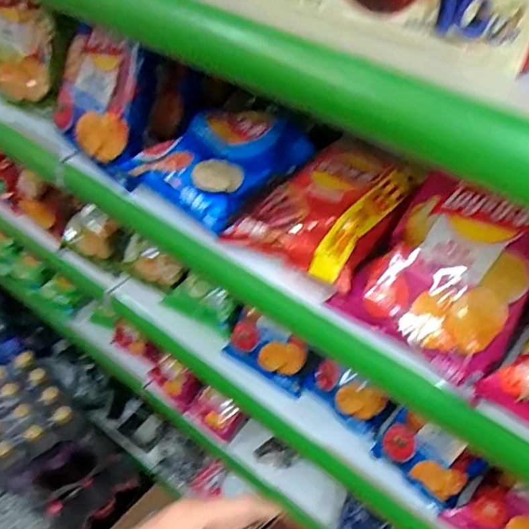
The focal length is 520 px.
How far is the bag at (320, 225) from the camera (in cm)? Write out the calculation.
Edge pixels: (366, 145), (284, 264)
Actual size ≈ 15.0 cm
Size in pixels = √((366 - 284)² + (264 - 145)²) = 145 px
Depth = focal length · actual size / size in pixels = 520 · 15.0 / 145 = 53.8 cm
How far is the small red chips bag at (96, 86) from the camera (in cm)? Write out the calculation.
Edge pixels: (112, 32), (86, 155)
Actual size ≈ 14.8 cm
Size in pixels = √((112 - 86)² + (155 - 32)²) = 126 px
Depth = focal length · actual size / size in pixels = 520 · 14.8 / 126 = 61.1 cm
